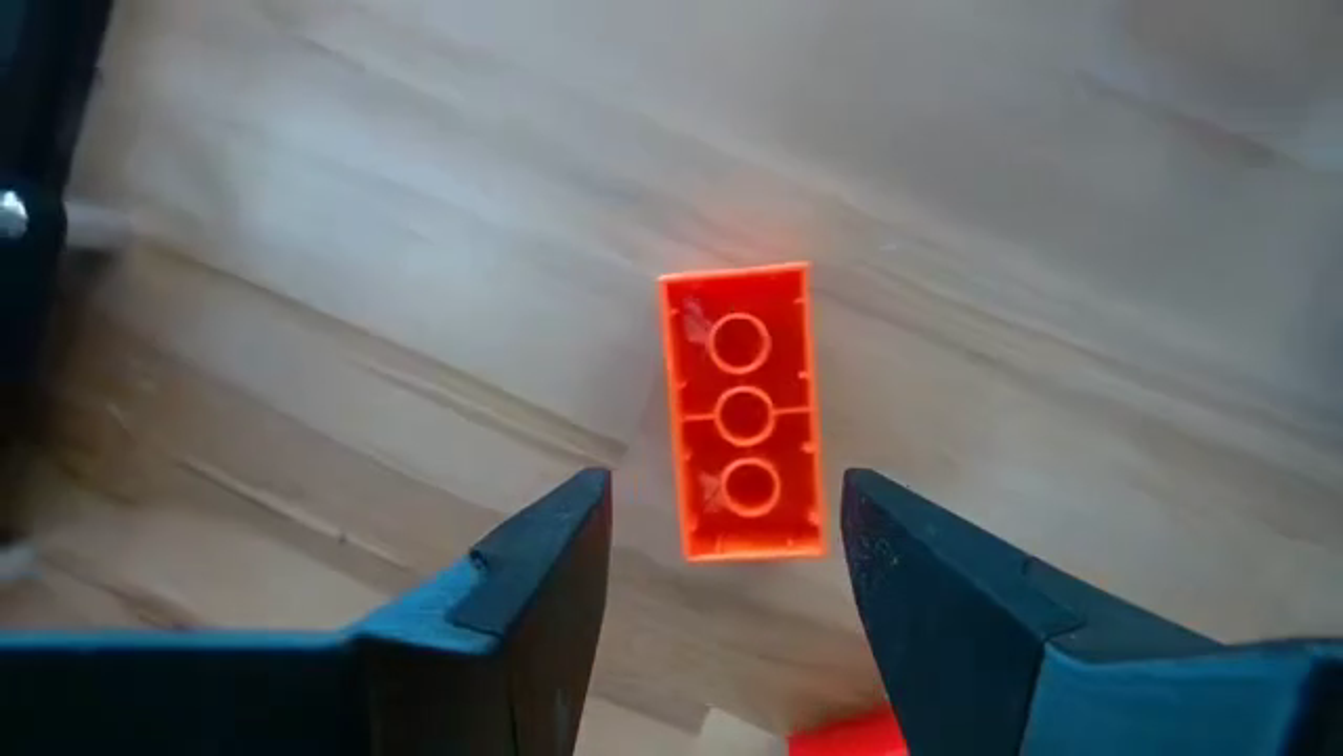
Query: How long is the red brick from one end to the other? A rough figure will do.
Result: around 7 centimeters
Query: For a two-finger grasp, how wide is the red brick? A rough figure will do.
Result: around 3 centimeters
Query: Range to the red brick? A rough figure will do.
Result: around 15 centimeters
